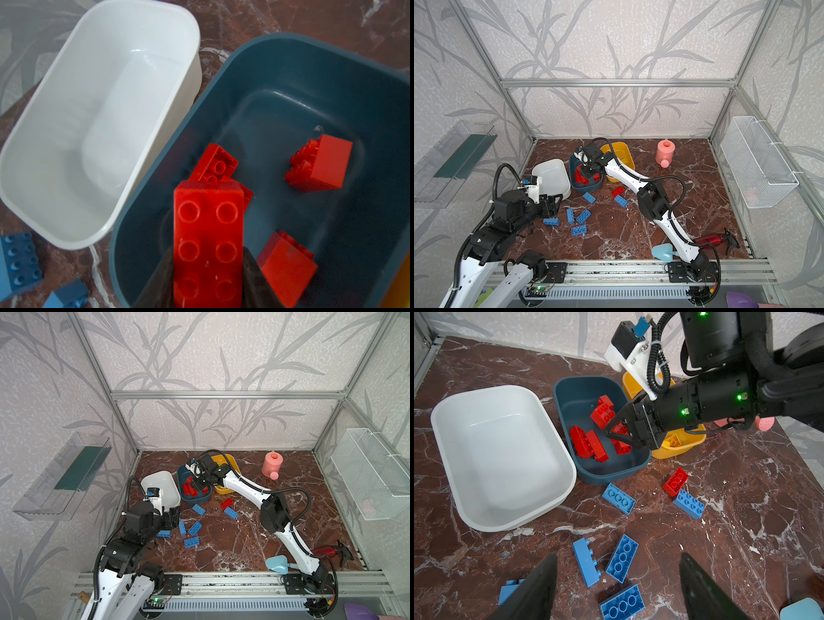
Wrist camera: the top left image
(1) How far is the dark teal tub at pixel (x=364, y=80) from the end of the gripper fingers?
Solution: 17.1 centimetres
